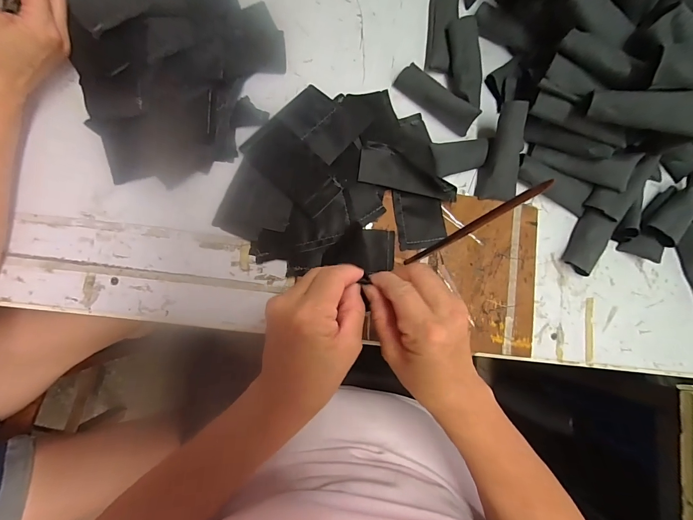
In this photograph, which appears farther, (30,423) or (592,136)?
(30,423)

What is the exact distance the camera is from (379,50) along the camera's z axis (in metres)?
0.42

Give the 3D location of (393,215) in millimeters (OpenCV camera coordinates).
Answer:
(53, -50, 385)

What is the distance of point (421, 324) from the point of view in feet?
0.72

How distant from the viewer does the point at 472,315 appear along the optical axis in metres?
0.38

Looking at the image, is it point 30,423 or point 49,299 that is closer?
point 49,299

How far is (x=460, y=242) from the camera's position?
0.39 m

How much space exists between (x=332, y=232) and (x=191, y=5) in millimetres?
299

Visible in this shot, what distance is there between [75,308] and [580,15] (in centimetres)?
60.0

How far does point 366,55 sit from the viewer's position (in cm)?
42.3

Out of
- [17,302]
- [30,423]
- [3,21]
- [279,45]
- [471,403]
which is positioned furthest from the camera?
[30,423]

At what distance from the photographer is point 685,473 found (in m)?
0.41

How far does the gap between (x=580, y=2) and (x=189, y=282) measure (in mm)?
496

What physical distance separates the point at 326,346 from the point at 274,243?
0.592 ft

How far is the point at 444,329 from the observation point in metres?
0.22

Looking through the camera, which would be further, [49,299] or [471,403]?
[49,299]

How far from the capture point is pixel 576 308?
0.41 metres

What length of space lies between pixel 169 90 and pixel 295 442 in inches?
15.08

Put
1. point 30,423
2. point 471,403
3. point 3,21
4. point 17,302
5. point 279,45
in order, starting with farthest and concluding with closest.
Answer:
point 30,423 > point 279,45 > point 17,302 > point 3,21 > point 471,403

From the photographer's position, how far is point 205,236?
372mm

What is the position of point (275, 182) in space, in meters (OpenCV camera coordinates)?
(-0.078, -0.085, 0.374)

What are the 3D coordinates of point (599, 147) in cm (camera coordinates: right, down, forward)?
(27.6, -12.3, 37.2)

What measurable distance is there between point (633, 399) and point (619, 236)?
0.927 ft
